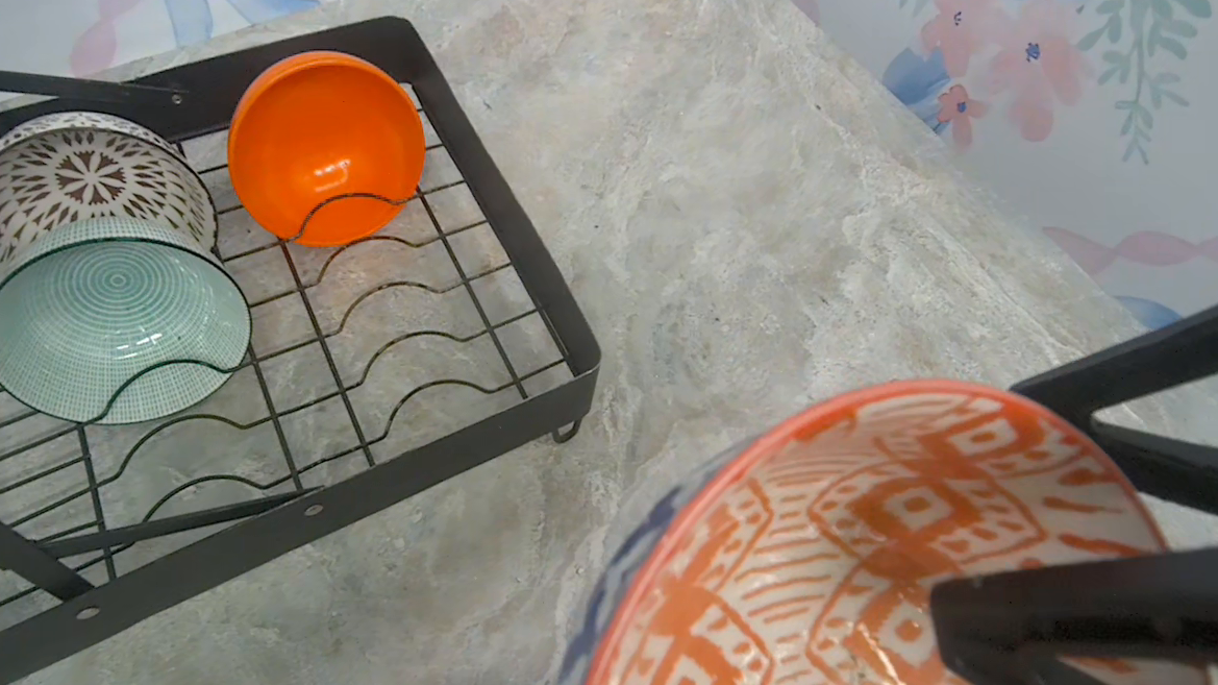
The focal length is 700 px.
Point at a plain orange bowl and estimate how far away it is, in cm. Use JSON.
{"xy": [328, 147], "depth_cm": 42.6}
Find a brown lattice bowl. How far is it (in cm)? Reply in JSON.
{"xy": [93, 180], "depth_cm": 34.2}
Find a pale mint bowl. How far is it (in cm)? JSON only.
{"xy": [115, 324], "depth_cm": 37.0}
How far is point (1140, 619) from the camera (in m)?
0.090
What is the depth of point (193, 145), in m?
0.462
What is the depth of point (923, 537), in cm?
13.6
